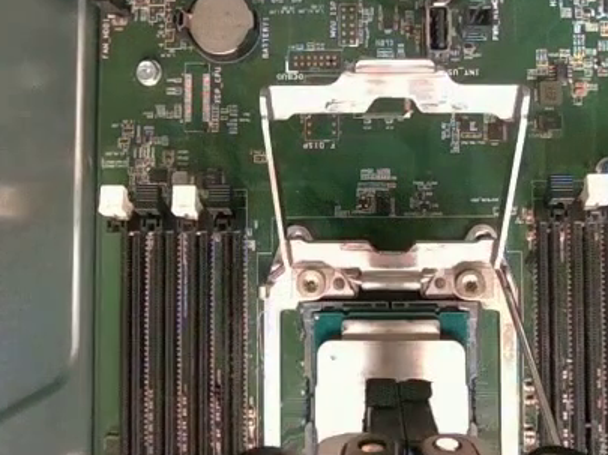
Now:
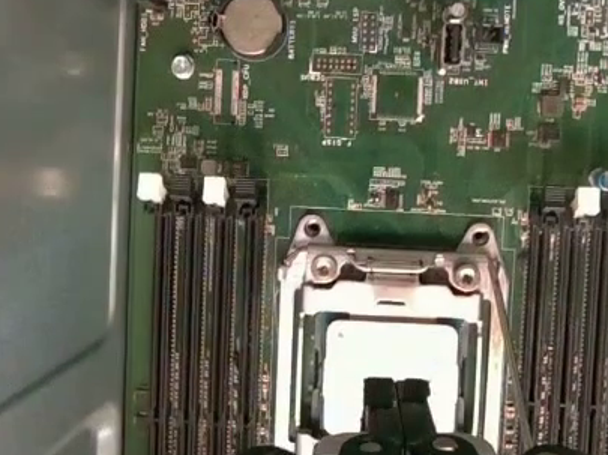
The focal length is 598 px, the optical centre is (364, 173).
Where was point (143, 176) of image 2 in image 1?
[105, 189]
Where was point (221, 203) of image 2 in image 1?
[193, 215]
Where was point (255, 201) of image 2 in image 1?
[231, 211]
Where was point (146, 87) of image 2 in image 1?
[109, 97]
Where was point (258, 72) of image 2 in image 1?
[231, 74]
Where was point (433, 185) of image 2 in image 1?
[426, 186]
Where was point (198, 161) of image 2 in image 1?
[169, 173]
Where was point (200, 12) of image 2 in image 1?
[166, 14]
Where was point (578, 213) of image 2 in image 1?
[589, 204]
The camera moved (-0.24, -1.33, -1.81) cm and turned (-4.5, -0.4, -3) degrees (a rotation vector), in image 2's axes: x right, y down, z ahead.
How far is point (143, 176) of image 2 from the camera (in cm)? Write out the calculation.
Match in image 1: (105, 189)
Lens distortion: small
With the camera's turn undone = (105, 189) rotated by (4.5, 0.4, 3) degrees = (110, 129)
Parallax in y = 129 - 176 = -47 px
Pixels from centre = 129 - 173 = -44 px
Depth = (focal length * move down - pixels from centre * move ahead) / parallax = (598 * (-1.33) - (-44) * (-1.81)) / (-47) = (-795.34 - 79.64) / (-47) = -874.98 / (-47) = 18.6 cm
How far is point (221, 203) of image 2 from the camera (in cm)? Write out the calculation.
Match in image 1: (193, 215)
Lens distortion: small
With the camera's turn undone = (193, 215) rotated by (4.5, 0.4, 3) degrees = (197, 159)
Parallax in y = 159 - 203 = -44 px
Pixels from centre = 159 - 173 = -14 px
Depth = (focal length * move down - pixels from centre * move ahead) / parallax = (598 * (-1.33) - (-14) * (-1.81)) / (-44) = (-795.34 - 25.34) / (-44) = -820.68 / (-44) = 18.7 cm
